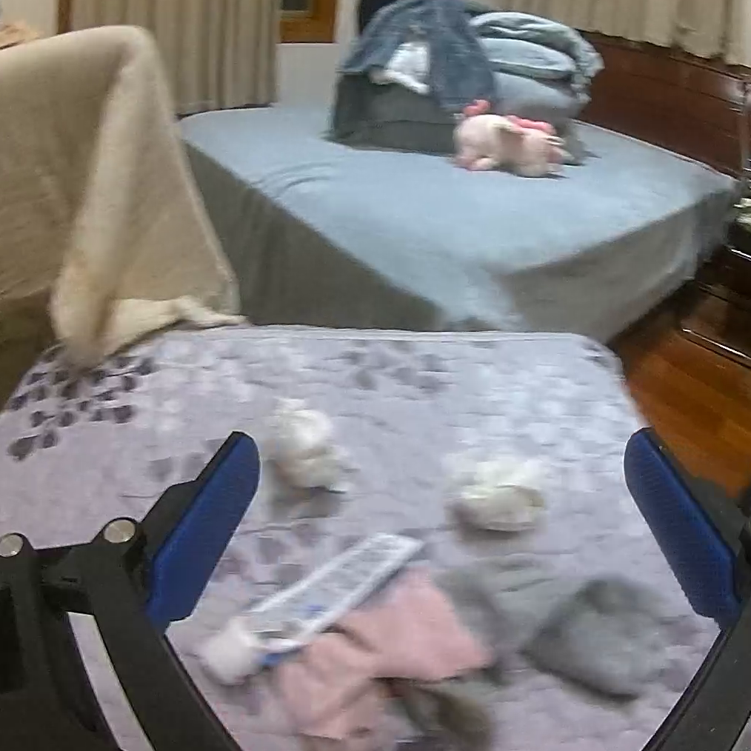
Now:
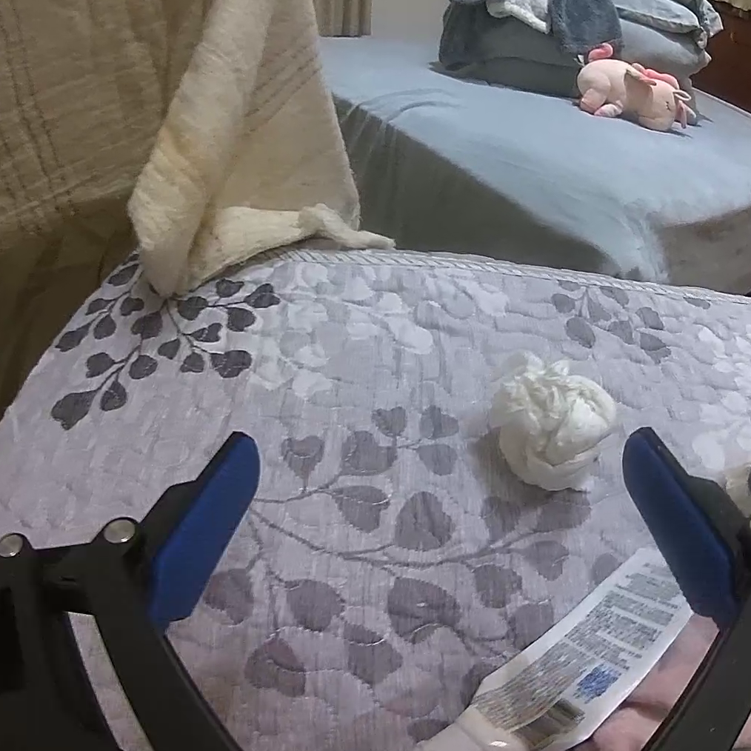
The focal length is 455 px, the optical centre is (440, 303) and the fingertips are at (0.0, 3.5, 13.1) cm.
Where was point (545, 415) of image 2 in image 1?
[284, 436]
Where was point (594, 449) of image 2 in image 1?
[317, 461]
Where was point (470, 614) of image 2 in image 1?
[253, 567]
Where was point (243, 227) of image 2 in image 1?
[131, 316]
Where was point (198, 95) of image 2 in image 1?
[88, 225]
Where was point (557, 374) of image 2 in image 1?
[293, 409]
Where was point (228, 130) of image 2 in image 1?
[109, 251]
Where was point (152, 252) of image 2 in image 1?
[69, 338]
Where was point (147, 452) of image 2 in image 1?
[71, 473]
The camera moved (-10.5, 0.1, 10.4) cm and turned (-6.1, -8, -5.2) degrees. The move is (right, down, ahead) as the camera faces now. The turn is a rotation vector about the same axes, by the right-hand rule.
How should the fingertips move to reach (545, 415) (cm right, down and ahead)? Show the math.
Same point in image 1: (284, 436)
Lens distortion: too large to triangulate
Depth by eye ≈ 17.4 cm
Right of the camera ≈ 4.1 cm
Down from the camera ≈ 4.5 cm
Offset = (right, down, depth) - fingertips = (4.1, 4.5, 17.4) - (0.0, 3.5, 13.1) = (4.1, 1.0, 4.3) cm
Between the fingers? no
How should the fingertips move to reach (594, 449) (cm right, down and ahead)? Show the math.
Same point in image 1: (317, 461)
Lens distortion: too large to triangulate
Depth by eye ≈ 17.2 cm
Right of the camera ≈ 6.3 cm
Down from the camera ≈ 6.0 cm
Offset = (right, down, depth) - fingertips = (6.3, 6.0, 17.2) - (0.0, 3.5, 13.1) = (6.3, 2.5, 4.1) cm
Between the fingers? no
